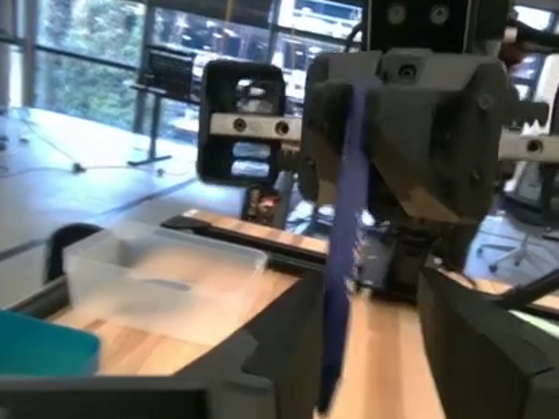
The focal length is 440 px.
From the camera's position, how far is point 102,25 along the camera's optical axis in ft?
14.282

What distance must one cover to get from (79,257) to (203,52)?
408.0 cm

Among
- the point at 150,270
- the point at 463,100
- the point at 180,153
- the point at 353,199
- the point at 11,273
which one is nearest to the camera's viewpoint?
the point at 353,199

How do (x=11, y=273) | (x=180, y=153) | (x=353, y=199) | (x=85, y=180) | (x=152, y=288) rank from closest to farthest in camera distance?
1. (x=353, y=199)
2. (x=152, y=288)
3. (x=11, y=273)
4. (x=85, y=180)
5. (x=180, y=153)

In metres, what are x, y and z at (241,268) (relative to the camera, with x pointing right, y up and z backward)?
(-0.044, -0.071, -0.541)

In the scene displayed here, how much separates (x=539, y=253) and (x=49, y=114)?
4820 mm

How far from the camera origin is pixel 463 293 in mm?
85

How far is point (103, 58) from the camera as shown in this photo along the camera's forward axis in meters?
4.418

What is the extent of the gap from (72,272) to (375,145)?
42.3 cm

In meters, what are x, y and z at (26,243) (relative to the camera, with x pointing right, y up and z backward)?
(-1.252, -0.173, -2.327)

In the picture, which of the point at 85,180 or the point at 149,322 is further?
the point at 85,180

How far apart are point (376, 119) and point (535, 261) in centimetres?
386.8

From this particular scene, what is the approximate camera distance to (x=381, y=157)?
11.3cm

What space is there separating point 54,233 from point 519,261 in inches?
138.68

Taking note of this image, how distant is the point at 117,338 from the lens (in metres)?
0.438

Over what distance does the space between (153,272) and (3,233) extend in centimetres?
222.8

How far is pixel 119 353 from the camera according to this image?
1.363 ft

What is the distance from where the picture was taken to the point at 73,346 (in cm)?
31.8

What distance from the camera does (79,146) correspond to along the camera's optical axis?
13.830 feet

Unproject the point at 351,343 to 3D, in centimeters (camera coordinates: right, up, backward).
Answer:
(8.2, -15.4, -49.3)

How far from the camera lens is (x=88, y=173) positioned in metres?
3.650

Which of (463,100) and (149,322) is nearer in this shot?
(463,100)

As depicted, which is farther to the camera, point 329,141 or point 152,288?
point 152,288
